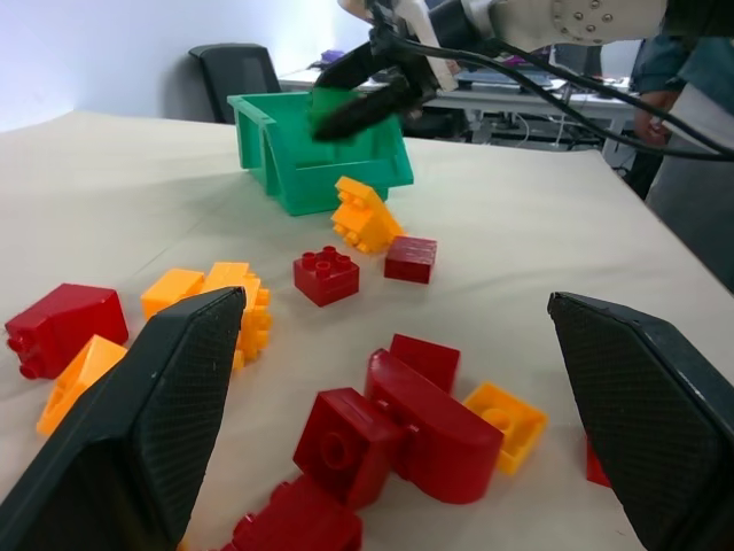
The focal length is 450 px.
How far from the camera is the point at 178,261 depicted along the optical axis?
1.108 feet

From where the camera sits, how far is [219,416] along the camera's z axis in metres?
0.085

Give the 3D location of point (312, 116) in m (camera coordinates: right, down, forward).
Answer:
(-0.041, -0.125, 0.354)

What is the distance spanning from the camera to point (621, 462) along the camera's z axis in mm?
75

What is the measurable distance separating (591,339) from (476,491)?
0.106 metres

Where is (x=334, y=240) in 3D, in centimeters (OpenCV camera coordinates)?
(-2.5, -2.9, 37.2)

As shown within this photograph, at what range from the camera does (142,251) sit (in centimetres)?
34.8

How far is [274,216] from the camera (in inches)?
16.37

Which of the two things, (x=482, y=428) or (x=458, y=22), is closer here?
(x=482, y=428)

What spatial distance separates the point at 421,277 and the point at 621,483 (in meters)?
0.240

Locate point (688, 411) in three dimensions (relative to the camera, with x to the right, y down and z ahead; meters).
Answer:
(0.044, 0.019, 0.061)

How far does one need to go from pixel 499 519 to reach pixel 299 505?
7.5cm

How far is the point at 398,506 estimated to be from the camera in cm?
16.8

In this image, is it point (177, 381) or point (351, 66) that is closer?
point (177, 381)

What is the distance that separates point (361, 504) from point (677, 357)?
12.6 centimetres

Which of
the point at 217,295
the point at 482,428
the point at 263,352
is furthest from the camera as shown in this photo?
the point at 263,352

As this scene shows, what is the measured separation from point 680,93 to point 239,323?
3.596 ft

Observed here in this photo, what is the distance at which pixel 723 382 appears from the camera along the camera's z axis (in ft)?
0.209

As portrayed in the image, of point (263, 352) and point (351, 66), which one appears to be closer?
point (263, 352)

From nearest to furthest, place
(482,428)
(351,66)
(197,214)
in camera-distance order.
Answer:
(482,428) < (351,66) < (197,214)

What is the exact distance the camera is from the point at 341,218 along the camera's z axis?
35.7 cm

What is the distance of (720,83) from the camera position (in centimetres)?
77.5

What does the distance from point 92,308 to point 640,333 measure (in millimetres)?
236
